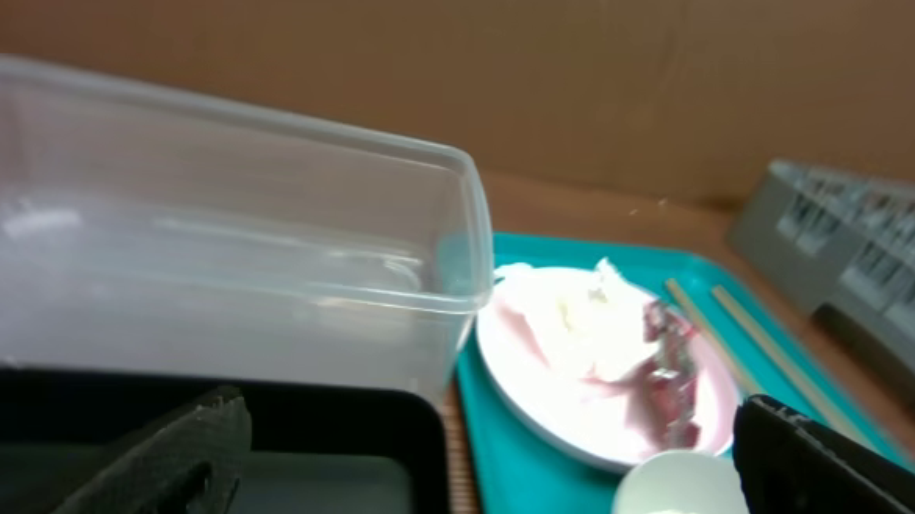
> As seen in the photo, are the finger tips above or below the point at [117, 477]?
above
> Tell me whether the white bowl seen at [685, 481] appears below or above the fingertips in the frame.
below
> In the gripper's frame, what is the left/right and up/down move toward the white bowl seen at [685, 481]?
10.0 centimetres right and 15.8 centimetres down
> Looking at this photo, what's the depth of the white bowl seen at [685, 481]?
26.2 centimetres
